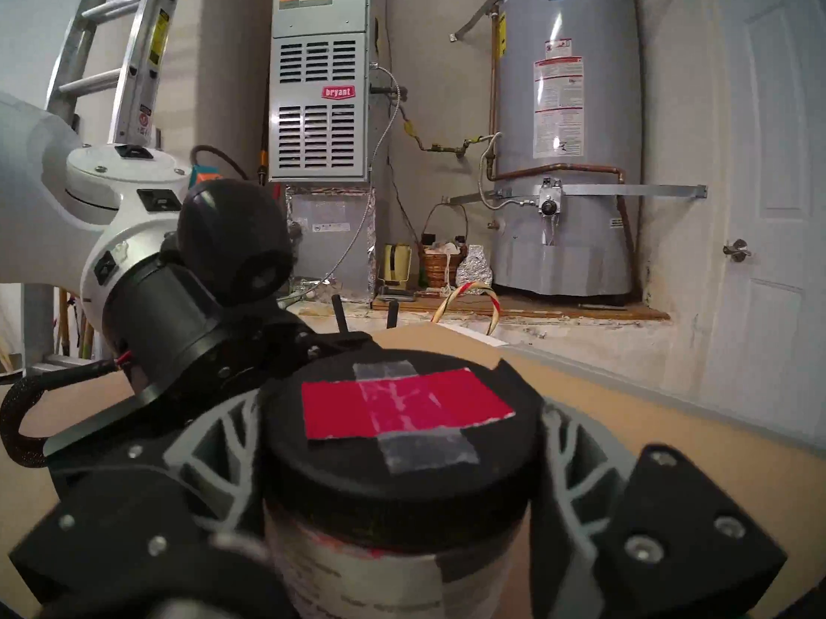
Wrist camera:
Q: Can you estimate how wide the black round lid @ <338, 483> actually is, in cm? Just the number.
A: 6.7
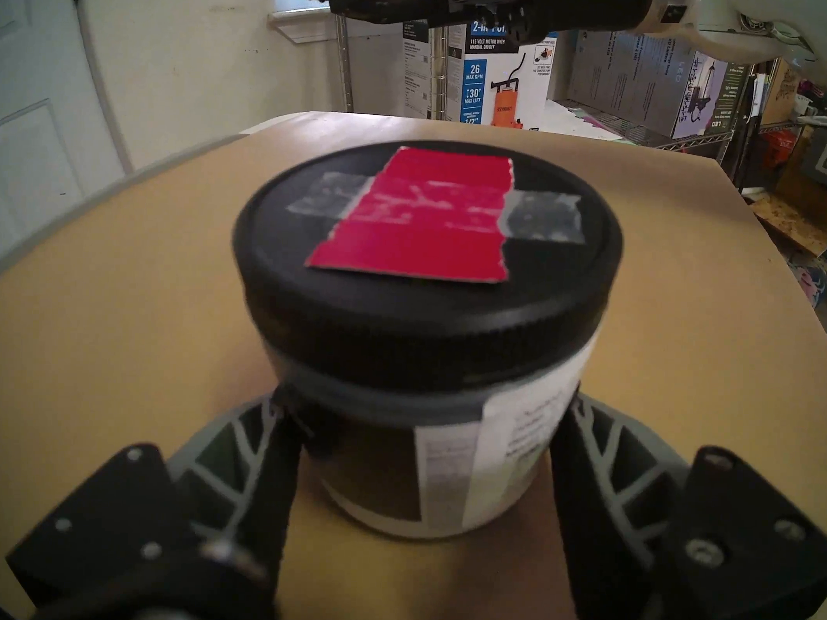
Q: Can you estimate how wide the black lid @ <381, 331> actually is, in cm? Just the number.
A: 5.9
